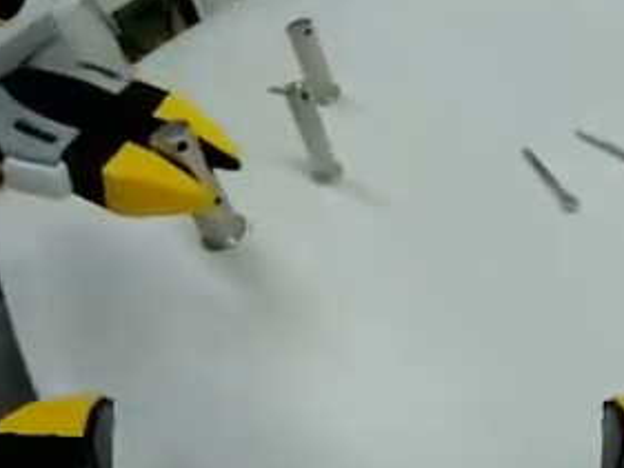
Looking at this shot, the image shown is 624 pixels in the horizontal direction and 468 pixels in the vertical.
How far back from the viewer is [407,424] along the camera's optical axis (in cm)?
16.5

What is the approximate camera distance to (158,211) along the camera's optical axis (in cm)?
18.6

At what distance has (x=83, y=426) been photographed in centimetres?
8.9

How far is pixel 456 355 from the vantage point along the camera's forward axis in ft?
0.582

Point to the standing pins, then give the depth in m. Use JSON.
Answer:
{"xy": [312, 131], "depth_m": 0.254}

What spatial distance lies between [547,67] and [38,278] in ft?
1.319

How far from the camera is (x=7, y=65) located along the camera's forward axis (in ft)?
0.588

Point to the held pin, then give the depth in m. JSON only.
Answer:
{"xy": [220, 225], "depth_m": 0.204}

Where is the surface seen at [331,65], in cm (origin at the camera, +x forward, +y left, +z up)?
(38.6, -1.6, 14.5)

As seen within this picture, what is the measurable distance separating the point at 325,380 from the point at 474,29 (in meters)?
0.319

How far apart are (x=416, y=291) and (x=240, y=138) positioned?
7.78 inches

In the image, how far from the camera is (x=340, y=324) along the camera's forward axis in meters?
0.206

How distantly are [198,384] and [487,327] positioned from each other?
13.0cm

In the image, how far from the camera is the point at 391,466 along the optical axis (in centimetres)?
15.5

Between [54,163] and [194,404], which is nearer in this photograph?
[54,163]

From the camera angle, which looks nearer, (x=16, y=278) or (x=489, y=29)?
(x=16, y=278)

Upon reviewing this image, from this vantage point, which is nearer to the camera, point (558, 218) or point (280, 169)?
point (558, 218)

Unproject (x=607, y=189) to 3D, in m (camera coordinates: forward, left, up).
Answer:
(0.204, -0.149, 0.020)

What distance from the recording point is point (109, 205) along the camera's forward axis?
0.181 m
